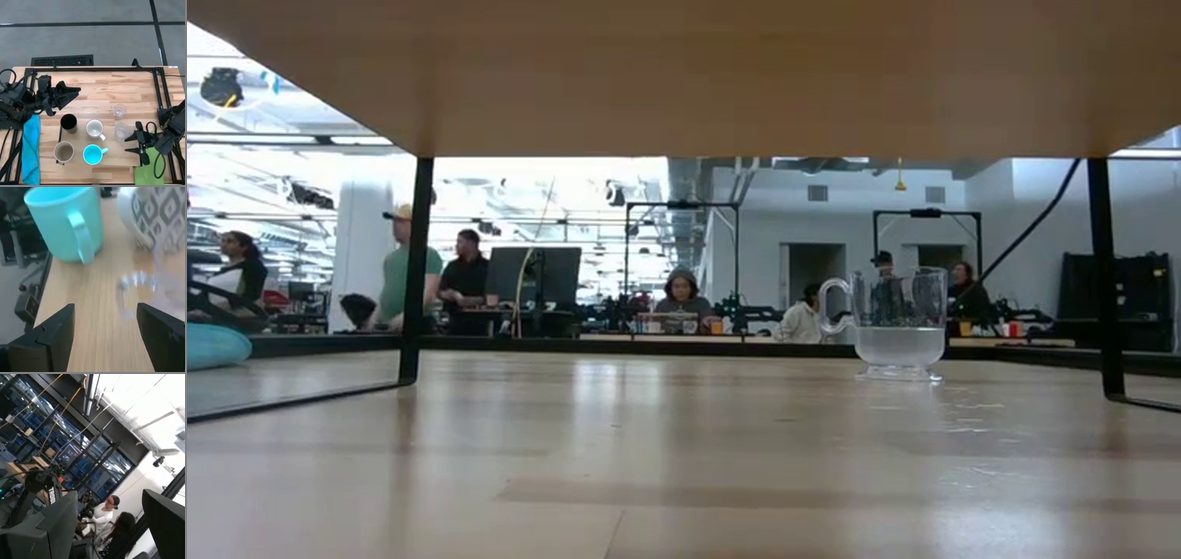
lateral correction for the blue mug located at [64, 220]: Left.
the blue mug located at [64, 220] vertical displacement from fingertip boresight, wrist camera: Up by 5.3 cm.
